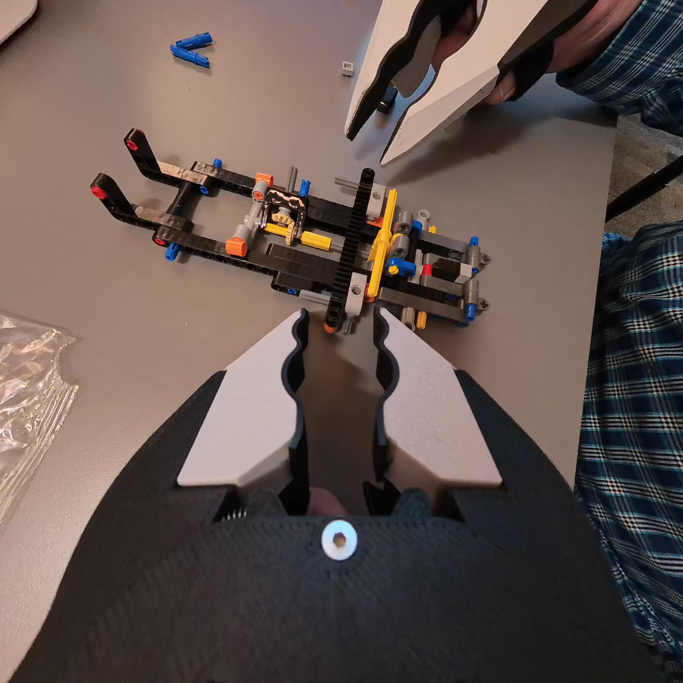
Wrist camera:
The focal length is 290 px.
Query: Which object has the greater depth, point <599, 288> or point <650, 496>?
Result: Point <599, 288>.
Query: Which object has the greater depth, point <319, 158> or point <407, 15>?
Result: Point <319, 158>.
Query: Which object has the greater depth, point <193, 378> or point <462, 286>?
Result: Point <462, 286>.
Query: Report the depth value at point <58, 146>. Give it in cm. No need to be exact.
Result: 16 cm.
Query: Point <650, 496> and point <193, 378>: distance (cm)? No need to be exact.
Result: 27 cm.
